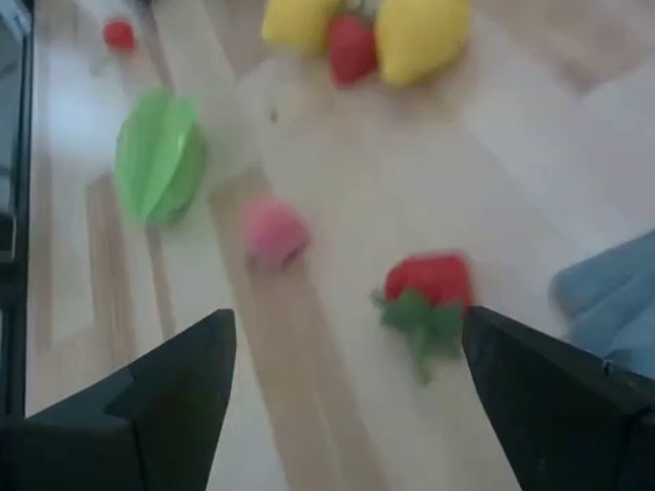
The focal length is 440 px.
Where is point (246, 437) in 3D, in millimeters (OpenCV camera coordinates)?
(-34, 80, 183)

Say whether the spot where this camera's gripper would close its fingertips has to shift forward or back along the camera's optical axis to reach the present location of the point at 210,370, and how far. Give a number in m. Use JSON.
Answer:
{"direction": "back", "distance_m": 0.025}

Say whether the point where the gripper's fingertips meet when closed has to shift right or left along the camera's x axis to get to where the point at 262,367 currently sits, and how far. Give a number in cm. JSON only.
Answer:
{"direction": "left", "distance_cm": 3.4}

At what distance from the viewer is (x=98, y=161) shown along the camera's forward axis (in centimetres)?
31.3

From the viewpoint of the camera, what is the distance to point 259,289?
0.212 metres

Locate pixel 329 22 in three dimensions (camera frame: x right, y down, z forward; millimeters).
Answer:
(1, -120, 240)

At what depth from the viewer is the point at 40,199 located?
0.323 metres

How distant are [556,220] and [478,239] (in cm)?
2.9

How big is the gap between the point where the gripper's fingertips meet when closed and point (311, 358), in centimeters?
8.4

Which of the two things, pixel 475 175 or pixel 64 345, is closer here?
pixel 475 175

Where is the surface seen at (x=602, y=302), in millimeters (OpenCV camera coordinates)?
(89, 18, 147)

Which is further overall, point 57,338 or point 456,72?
point 57,338

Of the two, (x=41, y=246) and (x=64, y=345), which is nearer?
(x=64, y=345)

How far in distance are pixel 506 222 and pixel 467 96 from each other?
7.0cm

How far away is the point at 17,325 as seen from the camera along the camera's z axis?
272 millimetres

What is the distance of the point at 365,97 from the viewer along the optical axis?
23.8cm

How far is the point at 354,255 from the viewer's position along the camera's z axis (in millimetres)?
200

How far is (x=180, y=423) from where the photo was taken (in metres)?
0.071

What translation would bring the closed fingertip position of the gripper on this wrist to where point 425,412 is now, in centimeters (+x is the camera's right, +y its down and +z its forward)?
(2.9, 4.1, 5.2)

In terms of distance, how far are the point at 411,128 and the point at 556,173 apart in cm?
6.9

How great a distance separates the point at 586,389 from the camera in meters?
0.067

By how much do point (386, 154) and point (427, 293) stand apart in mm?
89

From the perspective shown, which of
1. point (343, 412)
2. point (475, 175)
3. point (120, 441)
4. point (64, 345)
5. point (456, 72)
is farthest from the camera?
point (64, 345)

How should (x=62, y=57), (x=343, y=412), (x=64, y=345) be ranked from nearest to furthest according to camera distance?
(x=343, y=412) < (x=64, y=345) < (x=62, y=57)

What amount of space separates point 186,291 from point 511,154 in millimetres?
168

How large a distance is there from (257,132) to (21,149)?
0.247 meters

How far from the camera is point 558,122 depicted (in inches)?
7.45
